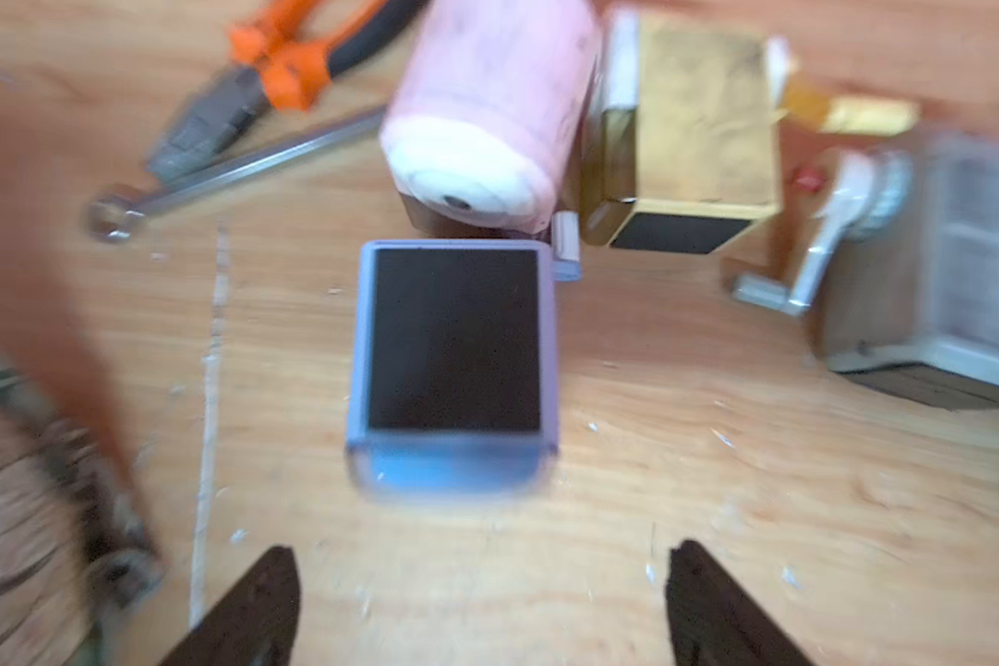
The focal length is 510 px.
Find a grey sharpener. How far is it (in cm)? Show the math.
Location: (452, 382)
Endpoints: (353, 367), (556, 367)
Size in pixels = 556 - 353 = 203 px
Real size: about 5.1 cm
Depth = focal length * real size / size in pixels = 510 * 5.1 / 203 = 12.8 cm
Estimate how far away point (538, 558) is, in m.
0.190
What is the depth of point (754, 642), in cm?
7.1
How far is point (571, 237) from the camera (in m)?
0.201
